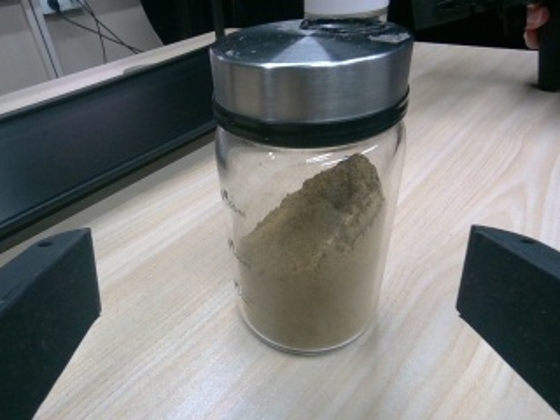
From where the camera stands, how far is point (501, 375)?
161 mm

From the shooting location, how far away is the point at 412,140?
0.338 m

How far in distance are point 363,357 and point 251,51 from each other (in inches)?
5.24

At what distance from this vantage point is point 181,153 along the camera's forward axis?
355mm

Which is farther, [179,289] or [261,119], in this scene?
[179,289]

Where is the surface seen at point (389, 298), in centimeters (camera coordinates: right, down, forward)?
(5.4, 4.4, 19.6)

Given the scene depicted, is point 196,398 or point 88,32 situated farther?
point 88,32

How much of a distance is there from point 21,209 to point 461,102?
16.10 inches

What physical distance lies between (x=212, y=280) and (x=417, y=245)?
120 millimetres

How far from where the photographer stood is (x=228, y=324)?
192 millimetres

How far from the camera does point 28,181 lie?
0.298m

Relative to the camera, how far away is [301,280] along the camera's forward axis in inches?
5.73

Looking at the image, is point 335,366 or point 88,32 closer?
point 335,366

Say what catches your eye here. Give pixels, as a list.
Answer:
- glass jar (312,186)

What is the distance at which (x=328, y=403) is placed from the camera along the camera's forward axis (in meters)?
0.154

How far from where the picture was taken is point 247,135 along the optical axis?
12.0 cm

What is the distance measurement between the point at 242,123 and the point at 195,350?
11.6 centimetres

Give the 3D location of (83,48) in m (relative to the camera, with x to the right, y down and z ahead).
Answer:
(-0.767, -0.632, 1.418)
